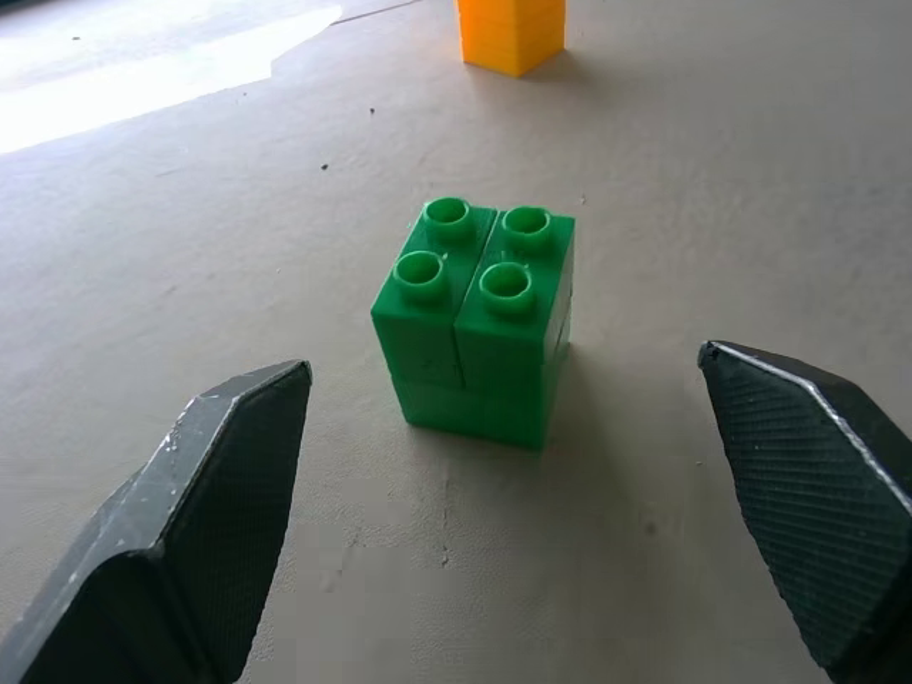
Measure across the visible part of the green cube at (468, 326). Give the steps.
True span ≈ 4.9 cm
Edge pixels: (447, 430), (492, 208)
Apparent span = √((492 − 447)² + (430 − 208)²) = 227 px
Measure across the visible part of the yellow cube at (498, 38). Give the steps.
True span ≈ 4.5 cm
Edge pixels: (460, 38), (565, 38)
Apparent span = 565 − 460 = 105 px
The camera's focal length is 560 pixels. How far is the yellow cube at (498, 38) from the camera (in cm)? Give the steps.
Distance = focal length × true span / apparent span = 560 × 4.5 / 105 = 24.0 cm
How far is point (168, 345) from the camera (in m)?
0.16
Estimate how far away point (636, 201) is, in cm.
17.4
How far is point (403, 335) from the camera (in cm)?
10.7
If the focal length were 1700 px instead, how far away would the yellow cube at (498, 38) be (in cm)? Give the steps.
Distance = focal length × true span / apparent span = 1700 × 4.5 / 105 = 72.9 cm
